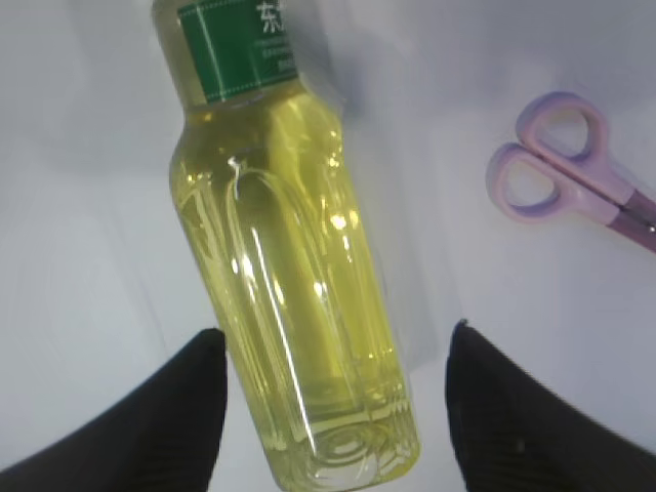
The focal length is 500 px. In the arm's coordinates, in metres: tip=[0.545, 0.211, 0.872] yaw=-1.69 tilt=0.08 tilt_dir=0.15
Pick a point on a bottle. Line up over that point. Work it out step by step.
Bottle: pixel (292, 309)
Where the gripper would land: (339, 273)
Offset right in the image ≈ -0.016 m
Offset up in the image ≈ -0.010 m
Image right, in the arm's axes = (cos(yaw), sin(yaw)) = (cos(-1.69), sin(-1.69)) = (-0.119, -0.993)
Image up, in the arm's axes = (-sin(yaw), cos(yaw)) = (0.993, -0.119)
Move = offset right * image right + offset up * image up = -0.016 * (-0.119, -0.993) + (-0.010) * (0.993, -0.119) = (-0.008, 0.017) m
Goal = tip + move = (0.545, 0.211) + (-0.008, 0.017) = (0.537, 0.228) m
Distance to move = sqrt((-0.008)^2 + 0.017^2) = 0.019 m
Lined up already (within 0.02 m)? 0.019 < 0.02, so yes
